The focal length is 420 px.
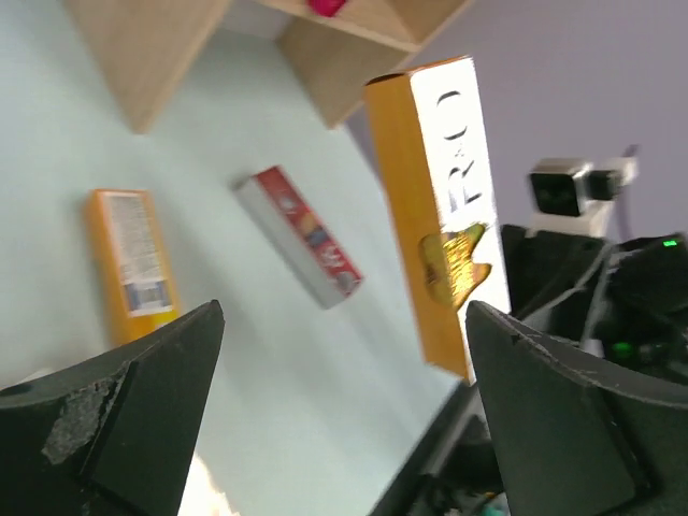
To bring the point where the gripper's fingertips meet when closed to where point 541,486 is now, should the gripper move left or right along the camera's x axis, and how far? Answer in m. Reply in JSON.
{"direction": "right", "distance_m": 0.045}

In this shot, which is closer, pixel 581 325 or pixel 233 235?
pixel 581 325

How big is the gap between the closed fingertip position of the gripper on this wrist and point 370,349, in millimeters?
455

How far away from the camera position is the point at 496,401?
0.393ft

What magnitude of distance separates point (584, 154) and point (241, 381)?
647 millimetres

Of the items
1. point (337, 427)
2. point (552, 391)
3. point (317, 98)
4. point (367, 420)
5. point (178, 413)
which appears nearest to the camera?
point (552, 391)

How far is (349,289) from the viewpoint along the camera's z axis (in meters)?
0.555

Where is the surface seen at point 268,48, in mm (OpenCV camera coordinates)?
(-144, -385, 757)

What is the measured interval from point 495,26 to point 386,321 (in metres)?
0.536

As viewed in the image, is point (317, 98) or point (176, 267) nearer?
point (176, 267)

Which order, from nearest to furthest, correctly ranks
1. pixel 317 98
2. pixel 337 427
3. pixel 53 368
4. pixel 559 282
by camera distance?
pixel 559 282, pixel 53 368, pixel 337 427, pixel 317 98

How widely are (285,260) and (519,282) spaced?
30.7cm

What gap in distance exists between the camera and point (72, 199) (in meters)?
0.389

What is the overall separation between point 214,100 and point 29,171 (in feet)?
0.923

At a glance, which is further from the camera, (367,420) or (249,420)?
(367,420)

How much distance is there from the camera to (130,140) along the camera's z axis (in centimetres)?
46.3

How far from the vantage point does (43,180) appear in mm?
378

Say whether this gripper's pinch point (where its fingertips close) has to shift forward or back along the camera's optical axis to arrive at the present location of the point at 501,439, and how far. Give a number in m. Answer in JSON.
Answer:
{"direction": "back", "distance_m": 0.033}

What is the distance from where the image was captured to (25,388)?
7.7 cm

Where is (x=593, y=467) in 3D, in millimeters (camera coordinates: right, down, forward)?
(43, 36, 73)

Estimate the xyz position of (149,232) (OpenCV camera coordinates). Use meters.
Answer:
(-0.183, -0.026, 0.386)

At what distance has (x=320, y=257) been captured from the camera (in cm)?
54.4

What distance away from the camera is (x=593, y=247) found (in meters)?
0.302

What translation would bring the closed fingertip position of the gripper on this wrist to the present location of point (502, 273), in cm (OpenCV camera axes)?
(10.0, -1.0, 11.5)

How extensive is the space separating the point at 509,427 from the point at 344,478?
0.409 m

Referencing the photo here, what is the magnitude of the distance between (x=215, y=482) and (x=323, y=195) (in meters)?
0.437

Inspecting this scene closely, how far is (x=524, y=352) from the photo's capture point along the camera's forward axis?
10.1 centimetres
